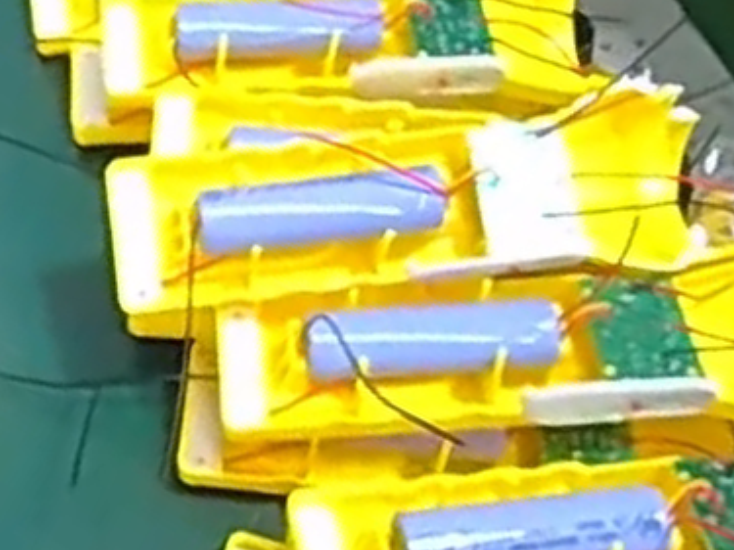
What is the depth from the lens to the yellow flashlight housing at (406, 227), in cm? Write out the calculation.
Edge pixels: (109, 253), (682, 171)
True size parallel to the image plane: about 16.3 cm
Size in pixels = sqrt((682 - 109)^2 + (253 - 171)^2) = 579 px
Focal length: about 1330 px
Depth = focal length * true size / size in pixels = 1330 * 16.3 / 579 = 37.4 cm
